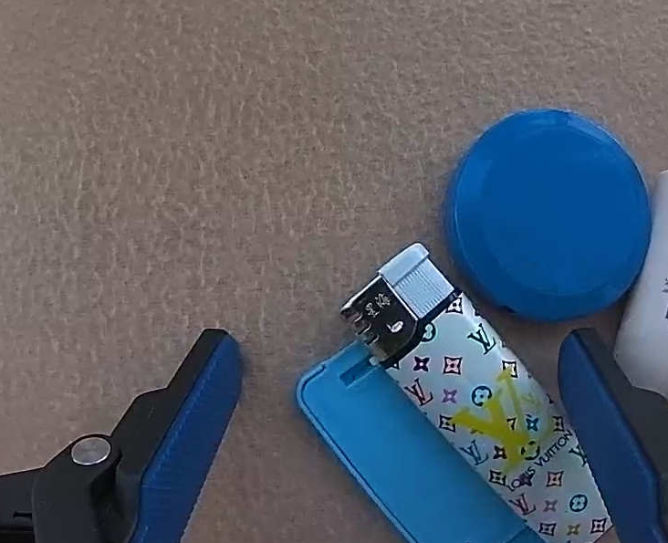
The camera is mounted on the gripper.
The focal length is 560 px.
The actual distance between the round blue lid at (549, 213) and the patterned lighter at (485, 394) is close to 4.1 cm.
Between the flat blue case at (401, 485) and the surface at (0, 479), the distance is 8.2 cm.
The camera is separated from the round blue lid at (549, 213) by 11.5 cm.
The range from the camera to the flat blue case at (401, 485) is 11.9 cm.
